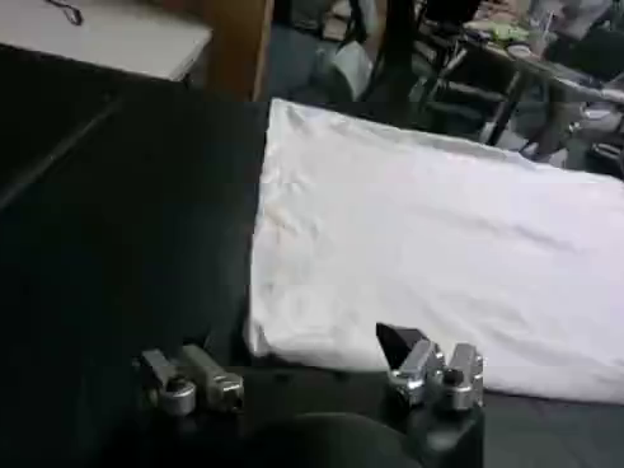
How far is the point at (x=142, y=328) from me, looking through this camera? about 258 millimeters
Check whether the point at (x=92, y=38) lies at a greater depth than the point at (x=29, y=125). Reply YES or NO. YES
If you measured from the camera, how much farther would the point at (x=169, y=37) be than the point at (x=108, y=146)? about 496 millimeters
When you look at this photo, can you tell me which of the two, the point at (x=13, y=368) or the point at (x=174, y=38), is positioned farther away from the camera that took it? the point at (x=174, y=38)
Calculate the distance from the point at (x=92, y=38) to the point at (x=174, y=38). about 184 millimeters
How far apart are the point at (x=142, y=328) and the point at (x=108, y=146) in real space, point to point? about 268 millimeters
What is the Euclidean distance between the point at (x=29, y=125) and the point at (x=169, y=37)? about 599 millimeters
